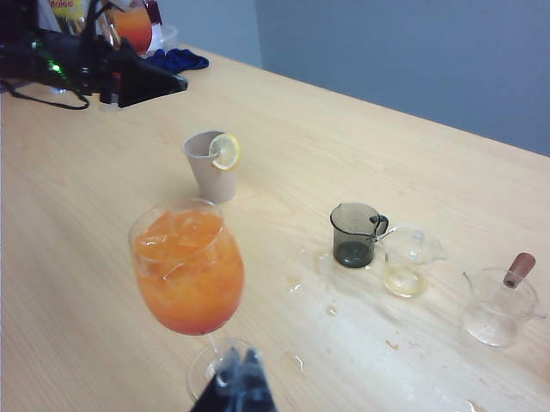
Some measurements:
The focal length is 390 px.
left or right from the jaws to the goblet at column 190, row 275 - left
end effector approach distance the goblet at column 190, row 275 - 0.13 meters
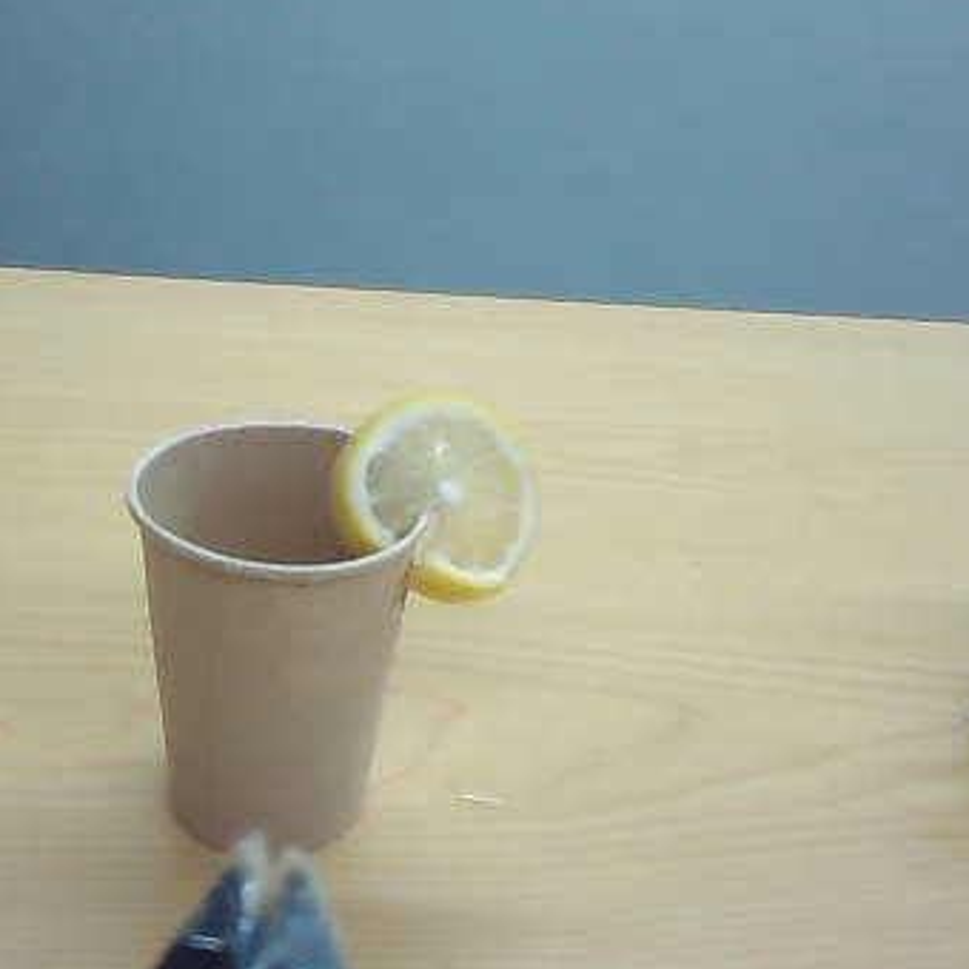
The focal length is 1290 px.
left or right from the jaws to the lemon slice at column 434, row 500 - right
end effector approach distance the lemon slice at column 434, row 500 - 0.20 meters
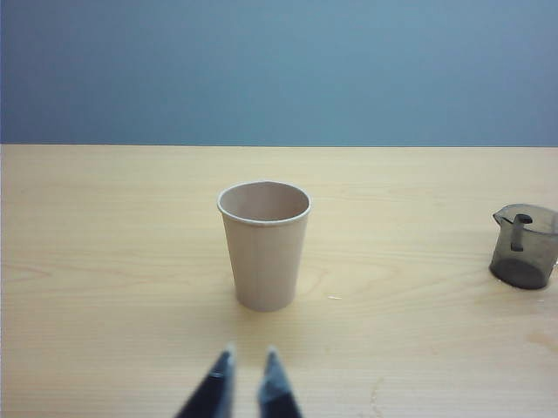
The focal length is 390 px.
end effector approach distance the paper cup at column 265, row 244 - 0.18 meters
